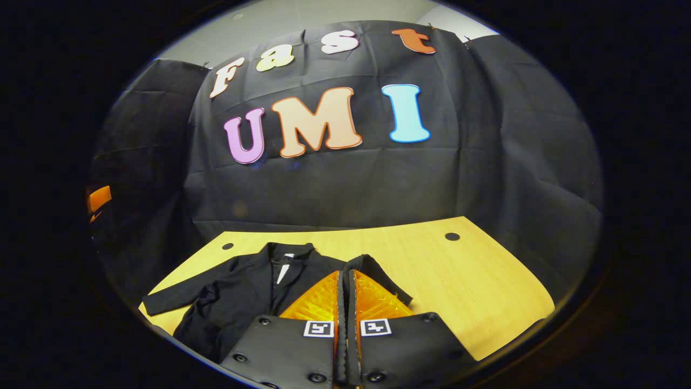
1. Determine whether the yellow wooden table at (459, 281) is positioned at a distance of less than 20 centimetres from the camera. Reply YES or NO.
NO
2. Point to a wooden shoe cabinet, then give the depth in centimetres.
This image doesn't seem to have a wooden shoe cabinet in it.
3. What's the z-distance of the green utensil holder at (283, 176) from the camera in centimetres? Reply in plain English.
The camera can't see the green utensil holder from here.
